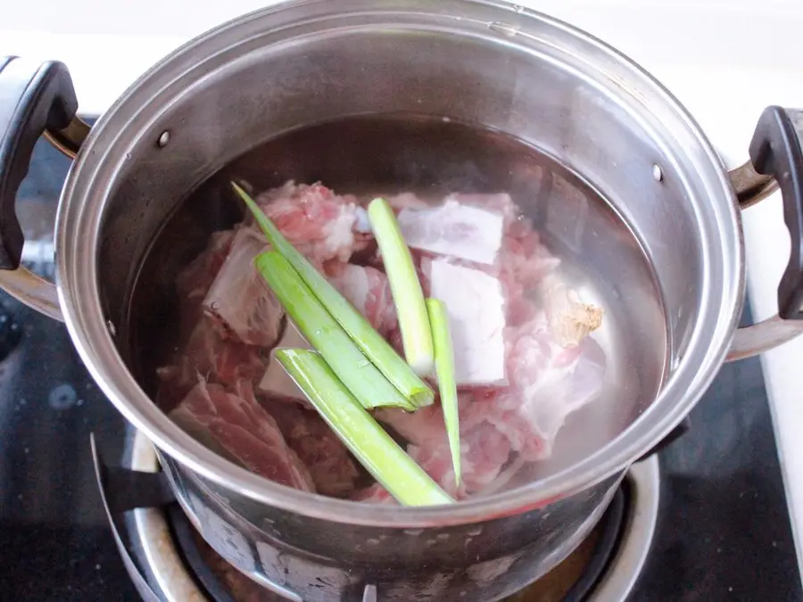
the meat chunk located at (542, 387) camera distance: 51.2 centimeters
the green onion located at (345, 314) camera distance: 50.3 centimeters
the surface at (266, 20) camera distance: 48.2 centimeters
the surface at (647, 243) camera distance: 51.3 centimeters
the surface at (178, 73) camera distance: 46.7 centimeters
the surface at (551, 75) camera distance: 49.8 centimeters
